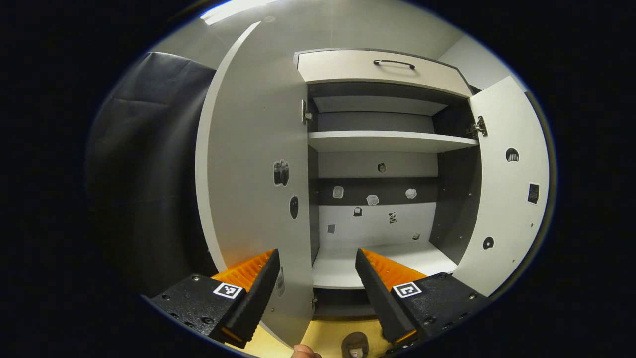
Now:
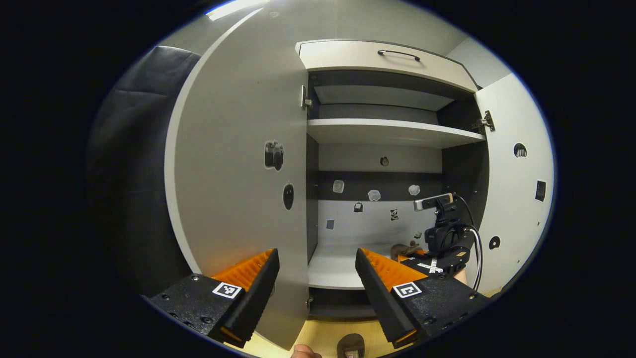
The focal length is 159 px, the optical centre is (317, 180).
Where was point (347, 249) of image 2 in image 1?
[347, 251]
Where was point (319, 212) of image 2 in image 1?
[321, 217]
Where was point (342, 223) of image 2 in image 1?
[343, 226]
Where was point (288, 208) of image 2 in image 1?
[294, 217]
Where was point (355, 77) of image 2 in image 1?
[351, 88]
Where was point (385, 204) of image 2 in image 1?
[384, 208]
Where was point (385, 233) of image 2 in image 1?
[384, 236]
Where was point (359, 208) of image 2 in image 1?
[359, 212]
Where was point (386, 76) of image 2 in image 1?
[381, 86]
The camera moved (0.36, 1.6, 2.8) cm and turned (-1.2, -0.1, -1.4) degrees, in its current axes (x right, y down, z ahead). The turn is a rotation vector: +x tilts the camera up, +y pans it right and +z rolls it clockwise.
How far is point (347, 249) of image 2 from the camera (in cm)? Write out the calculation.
Same point in image 1: (347, 251)
Lens distortion: too large to triangulate
Estimated depth: about 55.0 cm
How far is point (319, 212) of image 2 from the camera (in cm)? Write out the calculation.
Same point in image 1: (321, 217)
Lens distortion: small
Without the rotation = (321, 217) rotated by (1.2, 0.1, 1.4) degrees = (320, 214)
Parallax in y = 214 - 212 = 2 px, too small to triangulate
Estimated depth: about 60.4 cm
